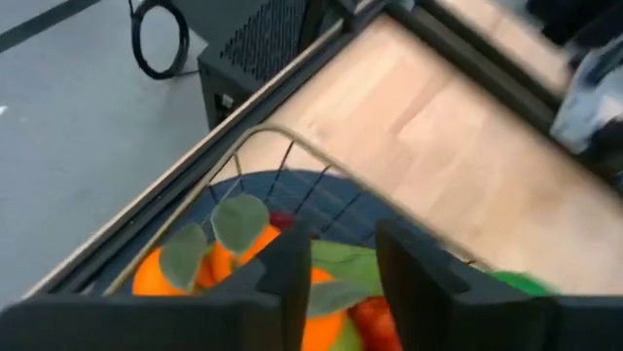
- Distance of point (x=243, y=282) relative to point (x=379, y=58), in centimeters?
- Around 40.3 centimeters, point to point.
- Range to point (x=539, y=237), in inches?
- Maybe 14.6 inches.
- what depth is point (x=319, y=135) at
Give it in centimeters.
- That's 35.2 centimeters.
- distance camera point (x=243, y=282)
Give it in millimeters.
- I'd say 63 millimeters.
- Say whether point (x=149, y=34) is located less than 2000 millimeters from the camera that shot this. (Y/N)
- Y.
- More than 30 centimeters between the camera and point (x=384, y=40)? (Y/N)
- Y.
